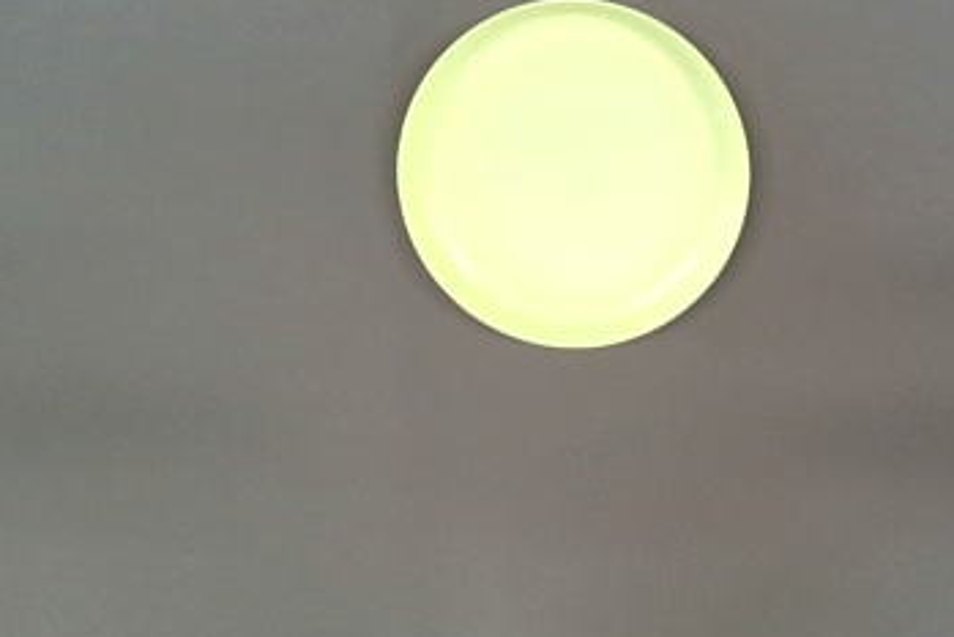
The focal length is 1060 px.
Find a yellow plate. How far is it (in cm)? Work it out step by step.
Pixel: (575, 148)
Endpoints: (397, 172), (747, 172)
Size in pixels = 747 - 397 = 350 px
True size ~ 18.4 cm
Depth = focal length * true size / size in pixels = 1060 * 18.4 / 350 = 55.7 cm
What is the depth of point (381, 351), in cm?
60.1
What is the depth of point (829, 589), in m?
0.646
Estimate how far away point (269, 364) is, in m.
0.604
